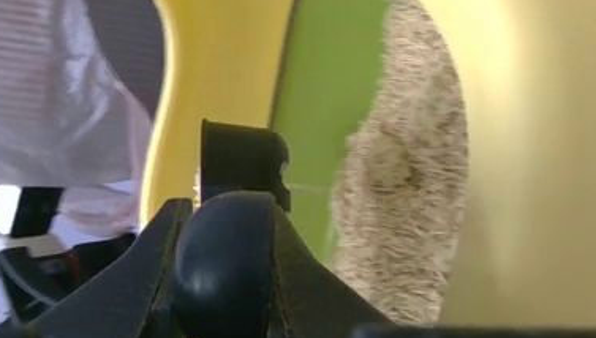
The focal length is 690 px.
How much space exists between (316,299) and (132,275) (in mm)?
26

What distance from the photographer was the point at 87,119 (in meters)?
0.39

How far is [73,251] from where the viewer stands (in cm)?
46.8

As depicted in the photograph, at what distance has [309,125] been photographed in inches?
14.16

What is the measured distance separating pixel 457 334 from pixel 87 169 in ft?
1.32

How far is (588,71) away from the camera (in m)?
0.10

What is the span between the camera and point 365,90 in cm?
36.4

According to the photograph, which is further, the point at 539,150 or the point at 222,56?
the point at 222,56

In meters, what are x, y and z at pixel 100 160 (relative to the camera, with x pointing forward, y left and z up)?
(0.413, 0.122, 0.005)

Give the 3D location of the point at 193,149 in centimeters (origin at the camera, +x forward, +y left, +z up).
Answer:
(31.9, 5.0, 0.9)

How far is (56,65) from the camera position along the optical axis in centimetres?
37.5

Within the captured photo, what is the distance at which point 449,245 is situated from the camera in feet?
1.00

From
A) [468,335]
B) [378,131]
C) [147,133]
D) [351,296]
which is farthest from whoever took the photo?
[147,133]

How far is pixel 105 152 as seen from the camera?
0.41 m

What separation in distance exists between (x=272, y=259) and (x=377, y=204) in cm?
24.5

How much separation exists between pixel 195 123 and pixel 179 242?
8.26 inches

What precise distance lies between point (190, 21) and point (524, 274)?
22.1 cm

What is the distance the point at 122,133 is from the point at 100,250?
0.12 metres

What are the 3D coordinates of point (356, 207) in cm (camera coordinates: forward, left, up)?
(35.8, -2.9, -1.9)

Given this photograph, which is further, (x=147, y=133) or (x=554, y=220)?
(x=147, y=133)

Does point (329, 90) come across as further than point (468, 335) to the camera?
Yes

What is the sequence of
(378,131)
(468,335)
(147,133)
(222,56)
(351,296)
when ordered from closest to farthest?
(468,335)
(351,296)
(222,56)
(378,131)
(147,133)

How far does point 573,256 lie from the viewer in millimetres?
107
